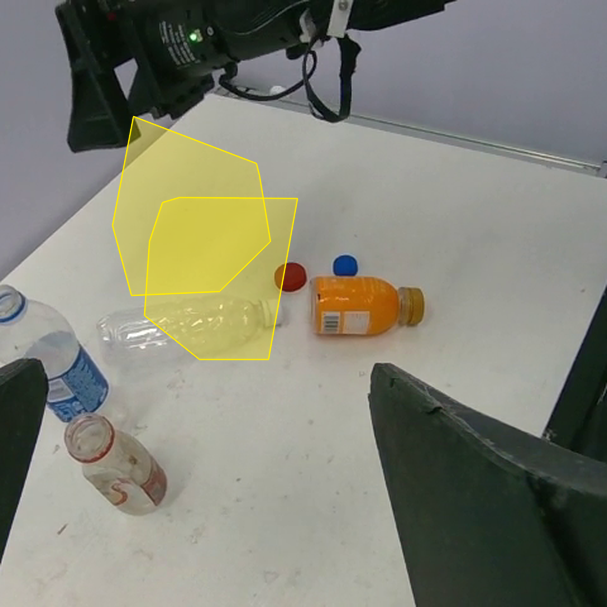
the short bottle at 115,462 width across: 5.4 centimetres
